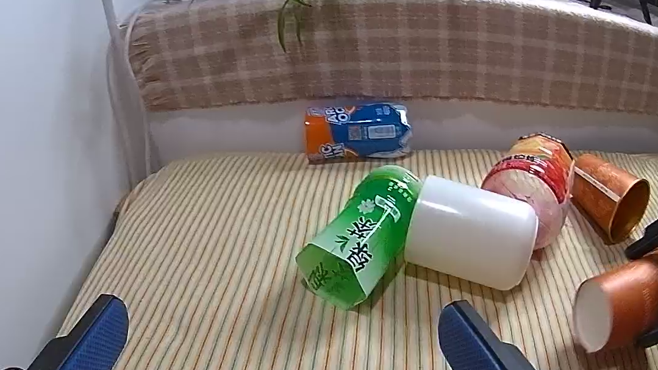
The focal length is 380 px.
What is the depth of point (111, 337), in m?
0.093
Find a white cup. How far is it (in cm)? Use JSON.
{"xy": [472, 234], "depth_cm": 24.1}
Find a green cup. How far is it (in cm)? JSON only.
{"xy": [350, 253], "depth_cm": 24.7}
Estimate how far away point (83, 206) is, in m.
0.402
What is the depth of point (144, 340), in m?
0.267
